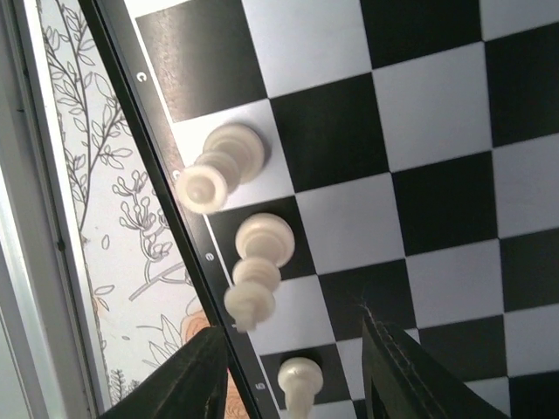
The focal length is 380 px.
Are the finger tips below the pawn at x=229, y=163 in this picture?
yes

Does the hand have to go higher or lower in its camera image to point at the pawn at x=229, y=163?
up

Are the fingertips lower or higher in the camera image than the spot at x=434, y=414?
higher

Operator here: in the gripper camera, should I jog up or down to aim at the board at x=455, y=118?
up

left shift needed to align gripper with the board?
no

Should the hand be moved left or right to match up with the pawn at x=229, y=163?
left

